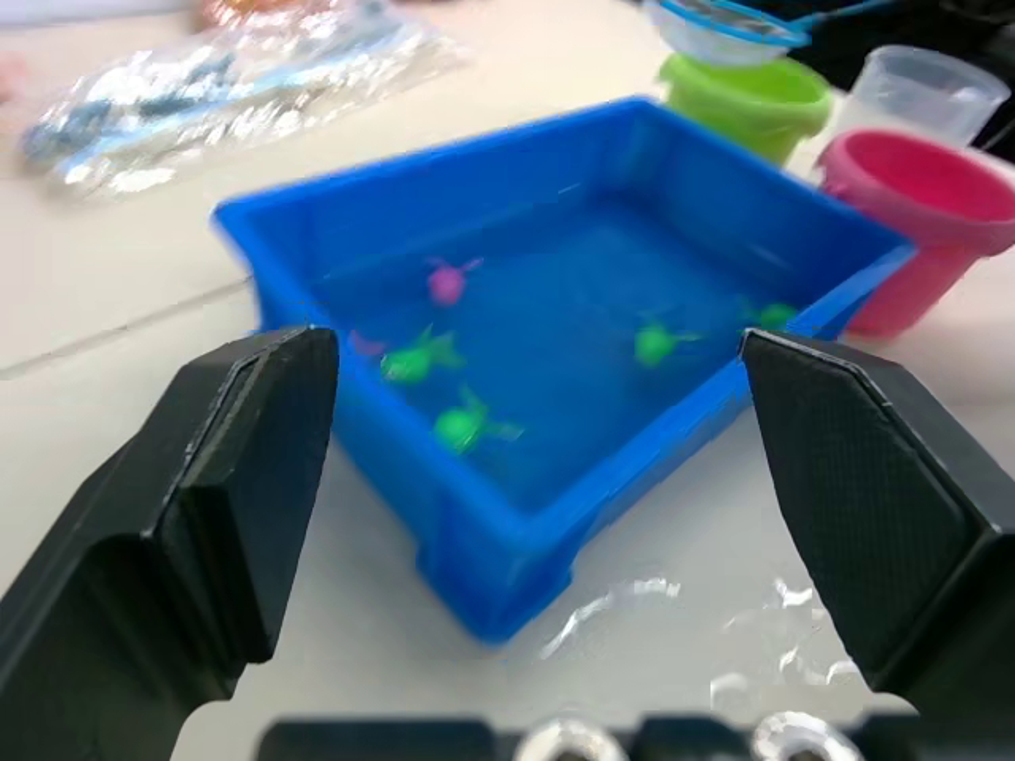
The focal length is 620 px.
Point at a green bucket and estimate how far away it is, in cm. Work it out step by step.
Position in the image: (766, 107)
Edges: (674, 54), (819, 130)
Apparent size = √((819 − 674)² + (130 − 54)²) = 164 px
Physical size ≈ 10.5 cm
Depth = focal length × physical size / apparent size = 620 × 10.5 / 164 = 39.7 cm
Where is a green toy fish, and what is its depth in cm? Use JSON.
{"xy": [654, 341], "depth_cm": 32.4}
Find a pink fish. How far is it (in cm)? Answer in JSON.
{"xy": [446, 281], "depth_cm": 30.6}
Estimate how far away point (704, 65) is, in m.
0.40
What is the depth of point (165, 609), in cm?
5.9
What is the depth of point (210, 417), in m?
0.06
